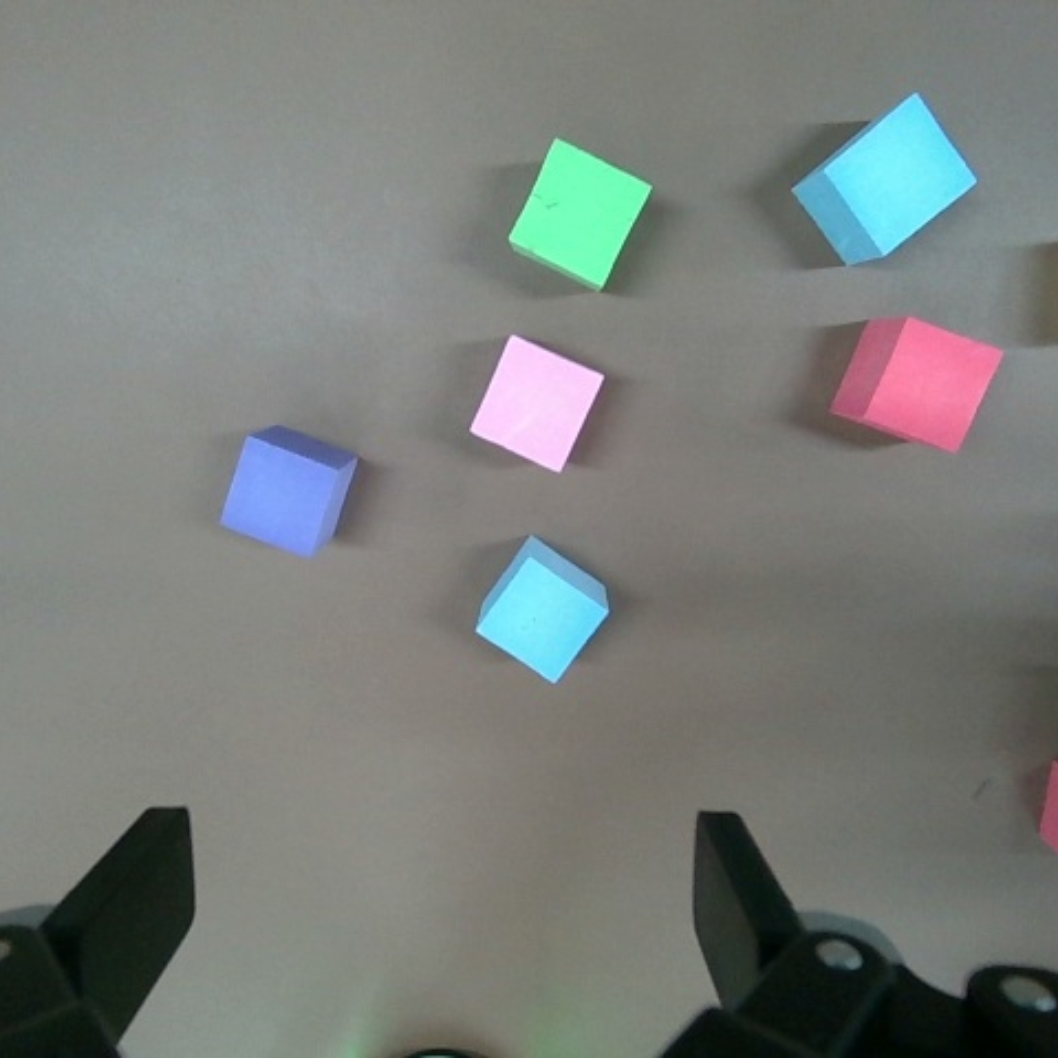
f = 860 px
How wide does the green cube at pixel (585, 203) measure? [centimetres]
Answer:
5.7
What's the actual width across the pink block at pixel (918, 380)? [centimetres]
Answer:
7.6
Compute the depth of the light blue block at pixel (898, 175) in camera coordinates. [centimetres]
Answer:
46.1
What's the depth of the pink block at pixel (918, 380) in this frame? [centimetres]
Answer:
48.6
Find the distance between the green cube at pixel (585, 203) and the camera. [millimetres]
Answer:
472
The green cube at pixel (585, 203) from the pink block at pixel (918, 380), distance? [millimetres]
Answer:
214
